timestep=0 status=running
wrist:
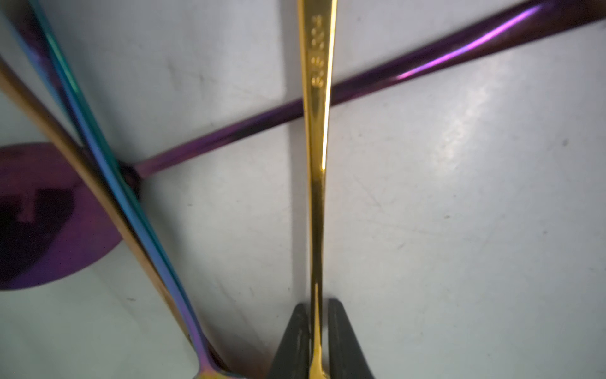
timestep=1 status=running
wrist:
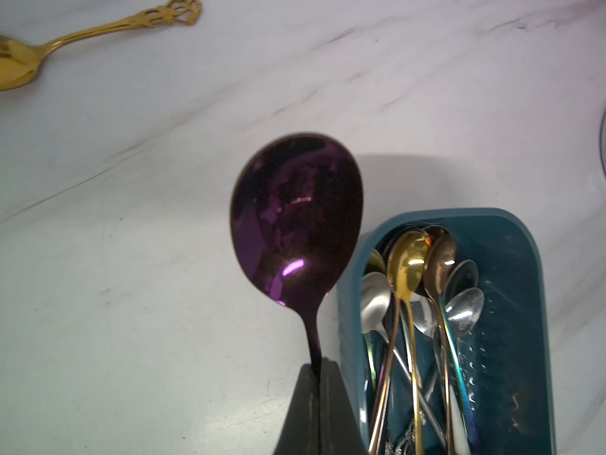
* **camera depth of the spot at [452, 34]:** 24.7 cm.
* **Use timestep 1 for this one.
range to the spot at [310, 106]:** 21.1 cm.
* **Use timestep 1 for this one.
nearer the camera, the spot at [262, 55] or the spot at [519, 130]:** The spot at [262, 55].
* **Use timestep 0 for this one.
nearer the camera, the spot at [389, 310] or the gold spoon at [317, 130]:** The gold spoon at [317, 130].
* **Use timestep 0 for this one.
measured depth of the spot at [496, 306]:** 8.8 cm.
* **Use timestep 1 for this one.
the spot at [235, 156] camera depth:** 19.6 cm.
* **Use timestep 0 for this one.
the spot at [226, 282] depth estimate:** 8.3 cm.
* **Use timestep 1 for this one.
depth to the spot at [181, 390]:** 18.5 cm.
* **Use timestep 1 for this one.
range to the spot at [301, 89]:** 20.9 cm.
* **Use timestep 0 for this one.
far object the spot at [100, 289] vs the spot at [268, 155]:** The spot at [100, 289].
